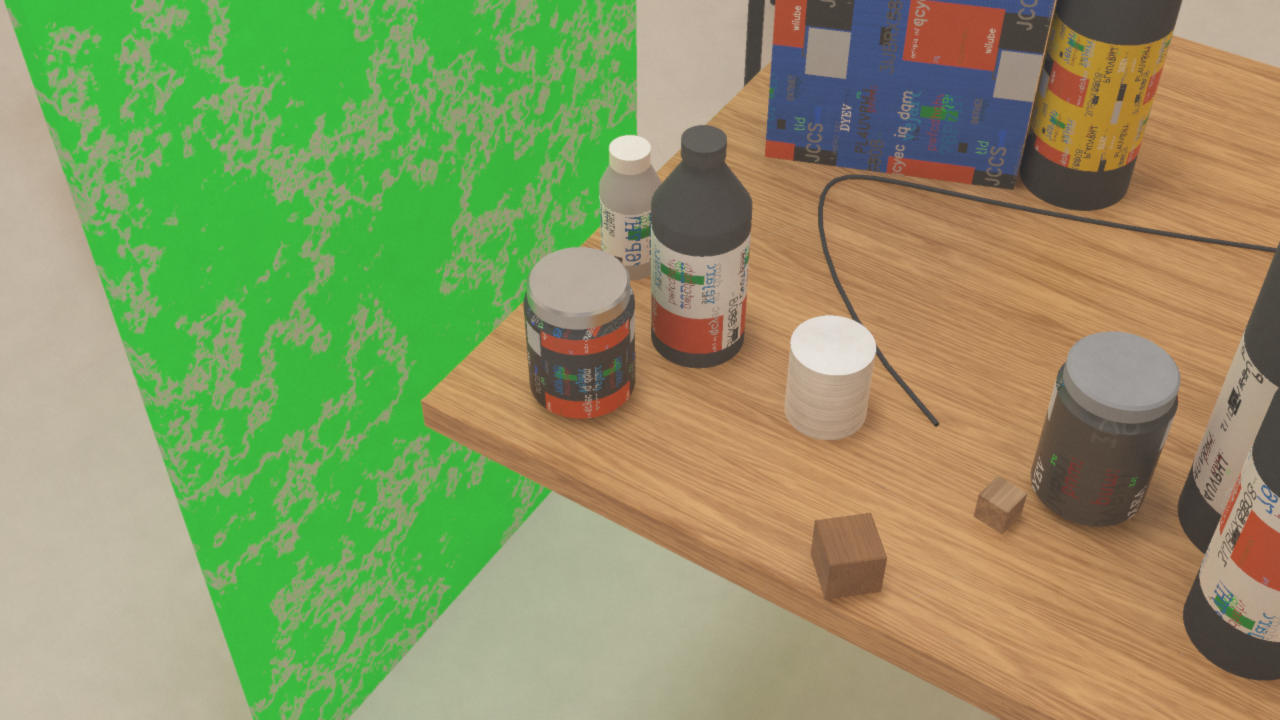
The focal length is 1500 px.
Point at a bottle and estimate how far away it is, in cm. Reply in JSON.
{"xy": [628, 204], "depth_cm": 109.3}
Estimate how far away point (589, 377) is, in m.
1.009
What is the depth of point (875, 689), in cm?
184.8
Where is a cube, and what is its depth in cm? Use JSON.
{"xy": [848, 556], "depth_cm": 91.5}
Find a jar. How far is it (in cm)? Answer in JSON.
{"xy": [1105, 428], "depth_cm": 90.8}
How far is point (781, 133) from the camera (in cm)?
123.2
